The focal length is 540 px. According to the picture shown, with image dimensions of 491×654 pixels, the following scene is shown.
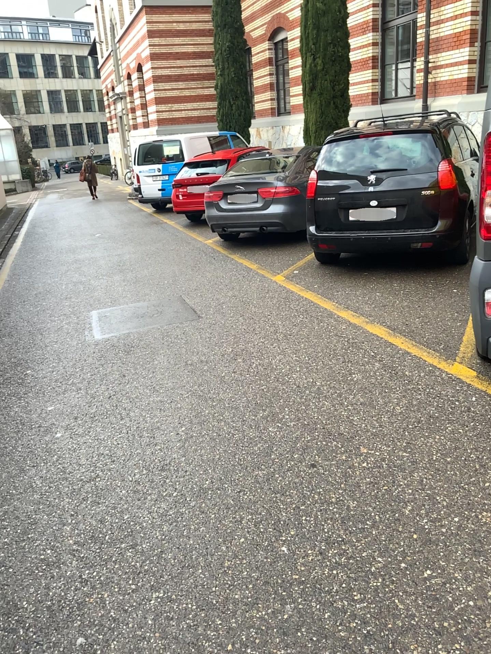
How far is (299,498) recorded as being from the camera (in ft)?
8.16

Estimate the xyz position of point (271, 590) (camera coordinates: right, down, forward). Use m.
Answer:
(0.09, 0.96, 1.99)

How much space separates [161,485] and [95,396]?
50.7 inches

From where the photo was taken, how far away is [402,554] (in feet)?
6.89

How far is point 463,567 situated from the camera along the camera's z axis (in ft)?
6.62

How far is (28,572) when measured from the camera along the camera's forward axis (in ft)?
7.27

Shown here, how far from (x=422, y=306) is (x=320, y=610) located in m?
3.39

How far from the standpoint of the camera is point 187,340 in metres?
4.65

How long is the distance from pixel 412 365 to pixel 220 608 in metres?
2.28

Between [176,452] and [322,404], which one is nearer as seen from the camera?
[176,452]

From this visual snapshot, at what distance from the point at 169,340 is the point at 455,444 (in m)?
2.64

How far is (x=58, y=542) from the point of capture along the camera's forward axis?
2.37m

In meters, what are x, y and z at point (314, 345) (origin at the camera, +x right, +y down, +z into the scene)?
(0.54, 0.14, 4.23)

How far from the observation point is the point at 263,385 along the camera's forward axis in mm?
3657

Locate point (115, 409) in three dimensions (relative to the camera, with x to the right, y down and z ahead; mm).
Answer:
(-846, 535, 3545)

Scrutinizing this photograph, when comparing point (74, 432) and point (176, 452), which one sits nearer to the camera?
point (176, 452)

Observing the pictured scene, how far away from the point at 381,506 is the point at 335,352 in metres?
1.77

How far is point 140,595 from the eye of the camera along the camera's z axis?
2.03m

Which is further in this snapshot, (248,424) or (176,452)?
(248,424)

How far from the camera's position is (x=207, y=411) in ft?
11.1

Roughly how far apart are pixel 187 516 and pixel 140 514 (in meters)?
0.22
